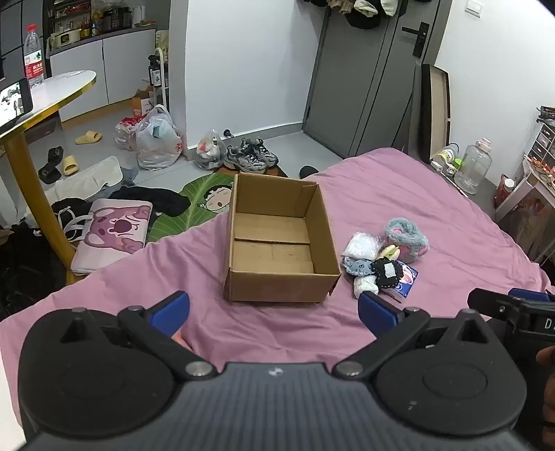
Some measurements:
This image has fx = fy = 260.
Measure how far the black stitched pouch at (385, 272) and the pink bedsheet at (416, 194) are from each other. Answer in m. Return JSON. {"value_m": 0.351}
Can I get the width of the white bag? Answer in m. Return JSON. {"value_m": 0.060}
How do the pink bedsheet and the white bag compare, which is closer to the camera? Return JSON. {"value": "white bag"}
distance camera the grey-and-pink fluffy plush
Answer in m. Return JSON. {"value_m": 0.438}
